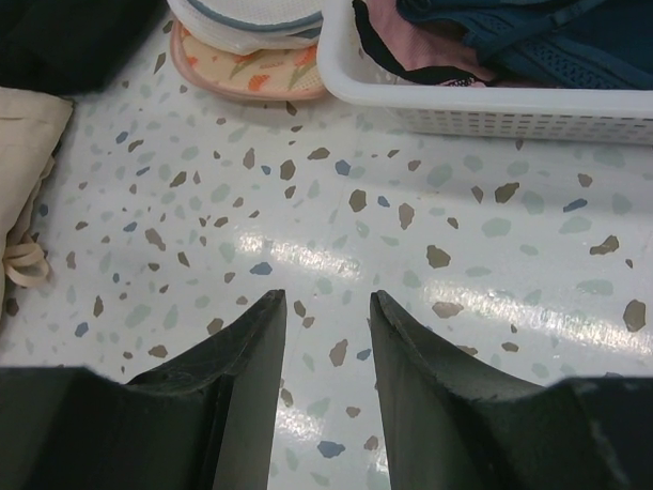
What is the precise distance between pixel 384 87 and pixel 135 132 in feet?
0.99

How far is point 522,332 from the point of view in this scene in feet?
0.91

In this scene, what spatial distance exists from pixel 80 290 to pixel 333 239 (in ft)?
0.83

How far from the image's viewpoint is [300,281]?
1.095 ft

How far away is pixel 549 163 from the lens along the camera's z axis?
0.30m

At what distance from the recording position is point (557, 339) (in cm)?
27.0

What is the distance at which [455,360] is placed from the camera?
85 mm

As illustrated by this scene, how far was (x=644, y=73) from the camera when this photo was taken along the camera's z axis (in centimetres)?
21.8

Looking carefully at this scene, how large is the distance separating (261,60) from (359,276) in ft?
0.68

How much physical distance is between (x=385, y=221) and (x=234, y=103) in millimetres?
193

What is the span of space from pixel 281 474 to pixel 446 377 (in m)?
0.27

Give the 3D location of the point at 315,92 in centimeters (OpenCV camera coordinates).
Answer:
(-0.9, -12.3, 34.1)

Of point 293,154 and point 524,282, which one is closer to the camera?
point 524,282

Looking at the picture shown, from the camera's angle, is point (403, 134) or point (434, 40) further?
point (403, 134)

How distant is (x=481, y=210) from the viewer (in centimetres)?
30.7

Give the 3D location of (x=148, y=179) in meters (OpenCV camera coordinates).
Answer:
(-0.173, -0.064, 0.409)

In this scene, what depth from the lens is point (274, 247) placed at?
1.145 feet

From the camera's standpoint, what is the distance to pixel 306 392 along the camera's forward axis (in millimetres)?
309

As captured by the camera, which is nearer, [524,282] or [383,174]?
[524,282]

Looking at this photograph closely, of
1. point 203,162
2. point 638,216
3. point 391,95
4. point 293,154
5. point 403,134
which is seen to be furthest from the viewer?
point 203,162

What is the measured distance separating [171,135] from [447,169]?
0.27 metres

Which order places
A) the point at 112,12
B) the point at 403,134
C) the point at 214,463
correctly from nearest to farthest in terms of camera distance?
the point at 214,463, the point at 403,134, the point at 112,12

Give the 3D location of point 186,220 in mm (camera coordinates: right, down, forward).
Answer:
(-127, -22, 382)
